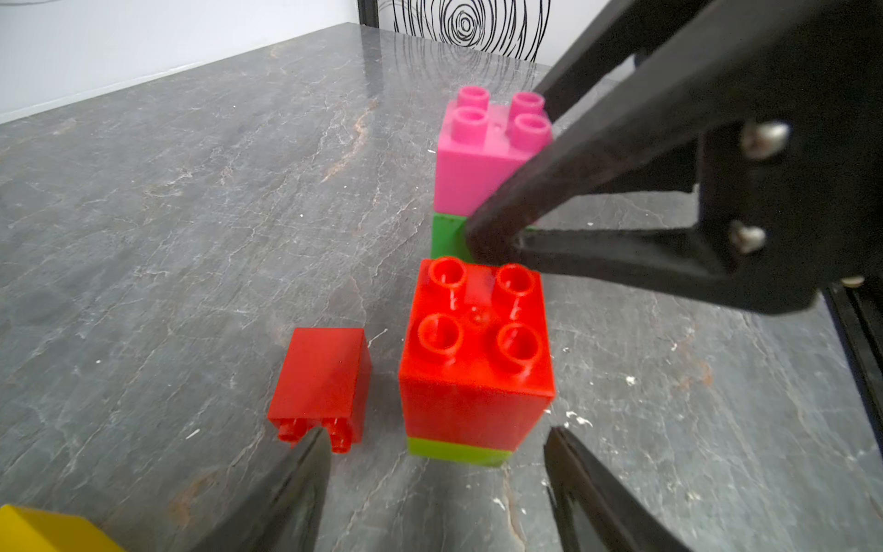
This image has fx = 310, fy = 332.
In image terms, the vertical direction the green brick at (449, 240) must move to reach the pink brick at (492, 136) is up.
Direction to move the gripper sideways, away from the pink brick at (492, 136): left.
